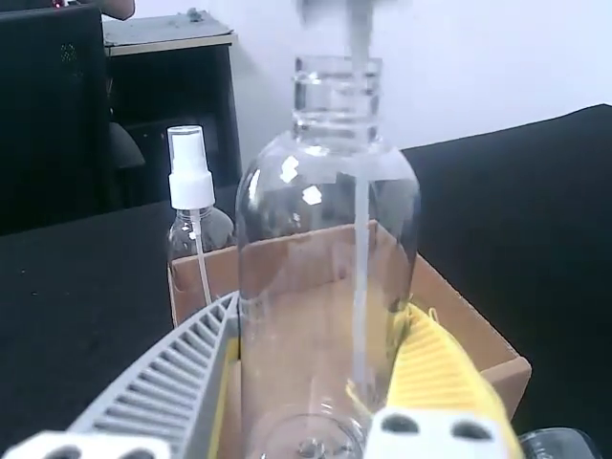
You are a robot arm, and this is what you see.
[request] I'd like to know the distance between the dip tube at (360, 240) and the spot at (221, 392). I need it in millimetres. Roughly is fine.
[reply] 48 millimeters
[request] Quick one: how much further out is the spot at (148, 30) than the spot at (221, 392) in millimetres? Roughly is fine.
[reply] 1472 millimeters
[request] How far away does the dip tube at (360, 240) sit from the point where this was shot in millimetres? Roughly is fine.
[reply] 88 millimeters
[request] Give me the range from the camera to the spot at (553, 360). I need it in millimetres. Roughly is fine.
[reply] 282 millimeters
[request] In this picture, how far from the camera is the spot at (26, 168) in millimetres? Roughly is fine.
[reply] 625 millimeters
[request] Is the spot at (451, 92) nearer to the camera than the spot at (570, 403), or the other way round?
[reply] The spot at (570, 403)
[request] Camera-to-spot at (321, 98) range in millimetres? Roughly is fine.
[reply] 88 millimeters
